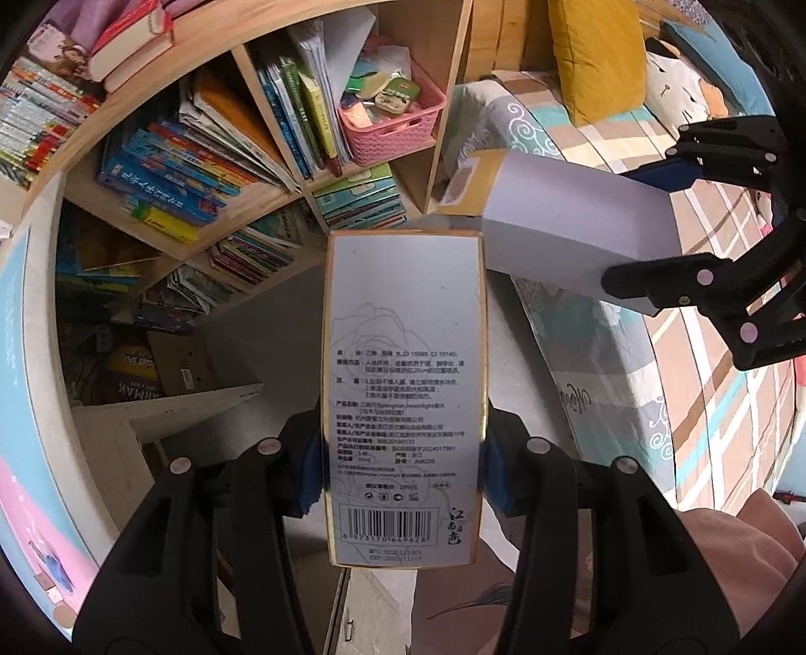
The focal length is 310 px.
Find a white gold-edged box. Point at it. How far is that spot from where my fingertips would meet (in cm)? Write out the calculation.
Where the fingertips would meet: pixel (403, 396), depth ≈ 13.1 cm
White gold-edged box: pixel (406, 363), depth ≈ 8.5 cm
Forward = object depth − fingertip depth = 8.5 − 13.1 = -4.6 cm
Right of the fingertips ≈ 0.1 cm
Down from the fingertips ≈ -2.1 cm
Distance = √(forward² + right² + down²) = √((-4.6)² + 0.1² + (-2.1)²) = 5.1 cm
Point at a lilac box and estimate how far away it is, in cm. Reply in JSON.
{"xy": [559, 237], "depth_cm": 11.0}
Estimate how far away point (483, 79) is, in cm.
55.8
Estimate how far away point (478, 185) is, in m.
0.134
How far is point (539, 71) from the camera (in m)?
0.549
